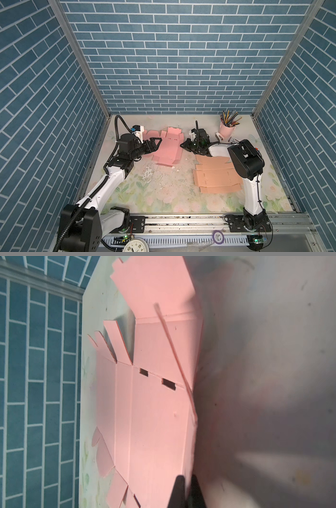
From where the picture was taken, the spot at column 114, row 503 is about 24.4cm away.
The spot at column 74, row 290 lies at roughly 58.6cm from the camera.
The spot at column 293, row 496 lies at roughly 6.7cm from the camera.
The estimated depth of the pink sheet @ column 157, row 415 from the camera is 14.3cm.
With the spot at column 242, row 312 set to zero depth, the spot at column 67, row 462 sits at 48.6cm.
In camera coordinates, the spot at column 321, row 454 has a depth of 6.0cm.
